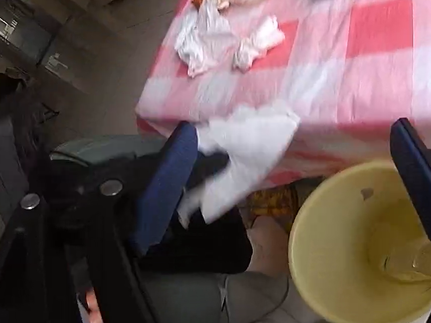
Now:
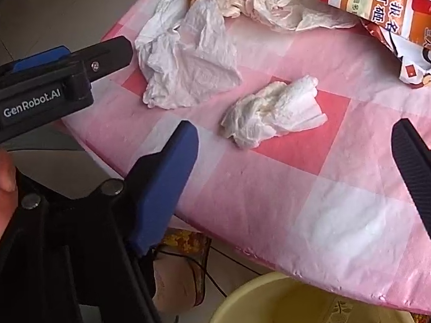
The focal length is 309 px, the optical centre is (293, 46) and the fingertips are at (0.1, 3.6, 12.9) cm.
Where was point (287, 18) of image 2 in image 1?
out of view
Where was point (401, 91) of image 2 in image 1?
[327, 1]
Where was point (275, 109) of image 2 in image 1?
[253, 40]
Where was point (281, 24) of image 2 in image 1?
out of view
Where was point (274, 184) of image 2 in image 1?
[265, 81]
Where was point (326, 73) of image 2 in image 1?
[284, 12]
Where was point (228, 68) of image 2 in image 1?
[226, 32]
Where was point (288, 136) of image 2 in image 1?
[268, 53]
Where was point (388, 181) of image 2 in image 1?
[325, 52]
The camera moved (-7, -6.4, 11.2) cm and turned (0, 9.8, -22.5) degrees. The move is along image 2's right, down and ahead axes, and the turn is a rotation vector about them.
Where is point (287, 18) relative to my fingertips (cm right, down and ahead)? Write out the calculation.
Match in image 1: out of view, so can't triangulate
Depth by eye ≈ 22.9 cm
Right of the camera = (x - centre x) · depth / focal length = (287 - 293) · 22.9 / 309 = -0.4 cm
Down from the camera = (y - centre y) · depth / focal length = (18 - 46) · 22.9 / 309 = -2.1 cm
Offset = (right, down, depth) - fingertips = (-0.4, -2.1, 22.9) - (0.1, 3.6, 12.9) = (-0.5, -5.7, 10.0) cm
Would the fingertips close on that exact spot? no
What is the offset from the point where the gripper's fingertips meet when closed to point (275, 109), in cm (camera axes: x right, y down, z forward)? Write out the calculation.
Match in image 1: (253, 40)
Lens distortion: small
With the camera's turn undone = (253, 40) rotated by (0, -9.8, 22.5) degrees = (205, 14)
Parallax in y = 14 - 109 = -95 px
Pixels from centre = 14 - 46 = -32 px
Depth = (focal length · move down - pixels from centre · move ahead) / parallax = (309 · (-6.4) - (-32) · 11.2) / (-95) = (-1977.6 - (-358.4)) / (-95) = -1619.2 / (-95) = 17.0 cm
Right of the camera = (x - centre x) · depth / focal length = (275 - 293) · 17.0 / 309 = -1.0 cm
Down from the camera = (y - centre y) · depth / focal length = (109 - 46) · 17.0 / 309 = 3.5 cm
Offset = (right, down, depth) - fingertips = (-1.0, 3.5, 17.0) - (0.1, 3.6, 12.9) = (-1.1, -0.1, 4.1) cm
Would the fingertips close on that exact spot? no
